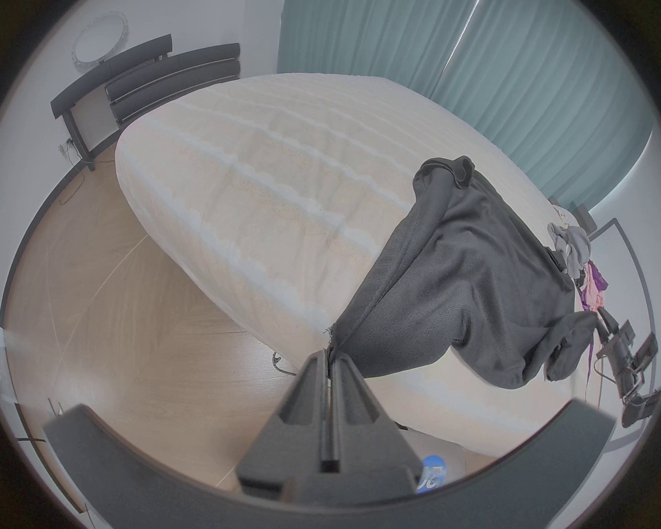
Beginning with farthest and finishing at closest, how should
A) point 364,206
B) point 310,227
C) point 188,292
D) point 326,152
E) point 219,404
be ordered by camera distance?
1. point 188,292
2. point 219,404
3. point 326,152
4. point 364,206
5. point 310,227

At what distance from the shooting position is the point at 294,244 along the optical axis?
5.45 inches

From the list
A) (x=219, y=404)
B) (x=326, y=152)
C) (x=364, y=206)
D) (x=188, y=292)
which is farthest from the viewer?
(x=188, y=292)

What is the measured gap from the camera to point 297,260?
133 mm

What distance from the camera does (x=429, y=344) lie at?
109 millimetres

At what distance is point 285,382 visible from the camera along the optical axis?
0.432m

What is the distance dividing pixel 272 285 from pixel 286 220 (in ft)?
0.183

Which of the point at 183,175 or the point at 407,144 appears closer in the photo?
the point at 183,175

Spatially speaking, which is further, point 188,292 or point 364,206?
point 188,292

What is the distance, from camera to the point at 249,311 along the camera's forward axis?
13.5cm

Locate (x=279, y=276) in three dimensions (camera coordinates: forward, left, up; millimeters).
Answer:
(128, 37, -9)

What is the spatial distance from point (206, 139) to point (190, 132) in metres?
0.050

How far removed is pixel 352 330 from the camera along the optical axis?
11.2cm

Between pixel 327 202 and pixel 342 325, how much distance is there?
11.0 cm

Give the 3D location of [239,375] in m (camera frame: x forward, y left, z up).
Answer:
(0.411, 0.249, -0.305)

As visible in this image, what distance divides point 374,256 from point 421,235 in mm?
47

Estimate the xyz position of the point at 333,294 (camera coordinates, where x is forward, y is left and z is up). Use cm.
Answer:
(12.8, -0.3, -2.1)

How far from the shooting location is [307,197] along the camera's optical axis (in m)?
0.160

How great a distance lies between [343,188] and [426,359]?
0.170m

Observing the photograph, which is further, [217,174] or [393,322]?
[217,174]

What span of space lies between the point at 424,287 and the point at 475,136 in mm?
969

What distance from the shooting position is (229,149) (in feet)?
0.562

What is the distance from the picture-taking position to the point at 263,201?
15.0 centimetres
